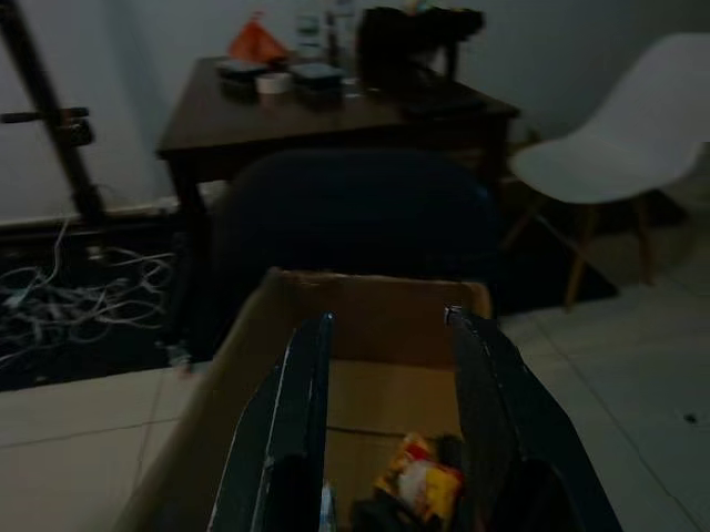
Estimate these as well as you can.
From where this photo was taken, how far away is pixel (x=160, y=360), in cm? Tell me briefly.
It's 124.3 cm away.

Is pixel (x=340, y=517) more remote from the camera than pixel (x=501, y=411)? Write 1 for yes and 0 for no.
1

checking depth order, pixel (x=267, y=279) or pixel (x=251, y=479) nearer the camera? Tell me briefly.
The closer one is pixel (x=251, y=479).

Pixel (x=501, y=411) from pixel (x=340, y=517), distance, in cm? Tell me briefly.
It comes to 51.5 cm.

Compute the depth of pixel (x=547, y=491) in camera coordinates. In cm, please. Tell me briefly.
I'd say 6.5 cm.

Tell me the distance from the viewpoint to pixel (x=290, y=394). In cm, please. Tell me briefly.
Depth: 7.7 cm.

